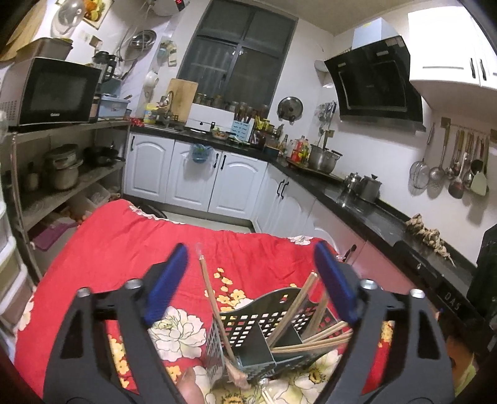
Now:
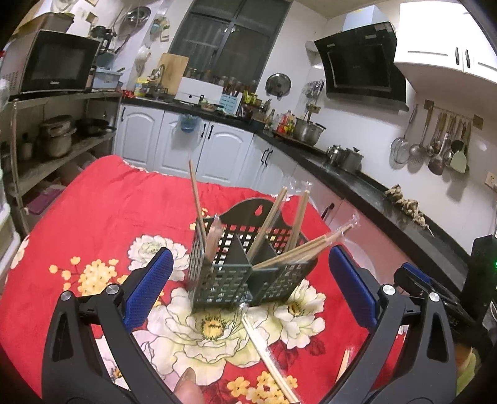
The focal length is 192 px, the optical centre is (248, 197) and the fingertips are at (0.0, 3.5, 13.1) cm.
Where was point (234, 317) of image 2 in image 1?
[254, 392]
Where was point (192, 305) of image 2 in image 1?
[211, 384]
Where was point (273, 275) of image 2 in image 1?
[296, 360]
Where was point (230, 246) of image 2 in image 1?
[250, 331]
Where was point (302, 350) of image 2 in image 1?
out of view
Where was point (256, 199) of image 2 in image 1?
[281, 290]
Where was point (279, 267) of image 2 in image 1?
[303, 355]
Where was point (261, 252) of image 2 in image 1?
[284, 336]
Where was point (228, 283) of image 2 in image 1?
[250, 372]
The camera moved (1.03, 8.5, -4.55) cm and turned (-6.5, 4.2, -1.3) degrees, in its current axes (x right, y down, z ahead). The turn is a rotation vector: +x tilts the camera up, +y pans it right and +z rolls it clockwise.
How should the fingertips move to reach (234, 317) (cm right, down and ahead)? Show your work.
Same point in image 1: (254, 392)
Lens distortion: too large to triangulate
Estimated depth ~ 24.5 cm
Right of the camera ~ -2.0 cm
Down from the camera ~ 17.8 cm
Offset = (right, down, depth) - fingertips = (-2.0, 17.8, 24.5) - (0.0, 3.5, 13.1) = (-2.0, 14.3, 11.4) cm
Between the fingers? no
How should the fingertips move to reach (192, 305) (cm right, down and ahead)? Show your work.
Same point in image 1: (211, 384)
Lens distortion: too large to triangulate
Estimated depth ~ 22.8 cm
Right of the camera ~ -7.8 cm
Down from the camera ~ 14.9 cm
Offset = (right, down, depth) - fingertips = (-7.8, 14.9, 22.8) - (0.0, 3.5, 13.1) = (-7.8, 11.4, 9.7) cm
Between the fingers? no
